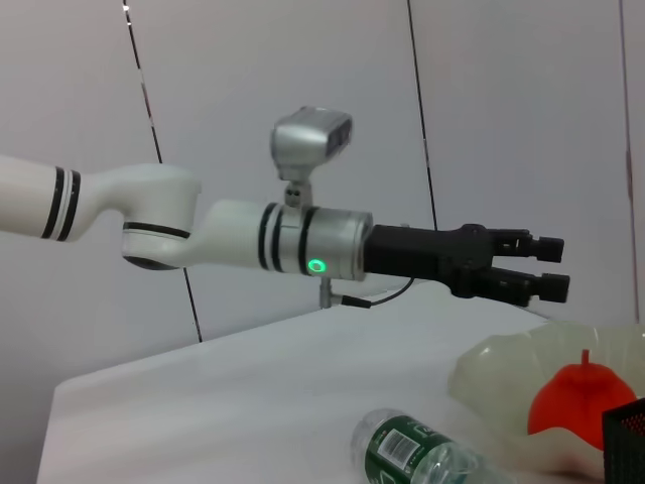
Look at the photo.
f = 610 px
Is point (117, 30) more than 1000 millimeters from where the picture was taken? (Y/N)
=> N
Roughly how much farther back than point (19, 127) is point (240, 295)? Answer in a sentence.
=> The camera's distance to point (240, 295) is greater than its distance to point (19, 127) by 131 millimeters.
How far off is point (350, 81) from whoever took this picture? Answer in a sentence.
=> Relative to the camera, point (350, 81) sits at a depth of 896 millimeters.
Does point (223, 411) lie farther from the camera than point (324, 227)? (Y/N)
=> Y
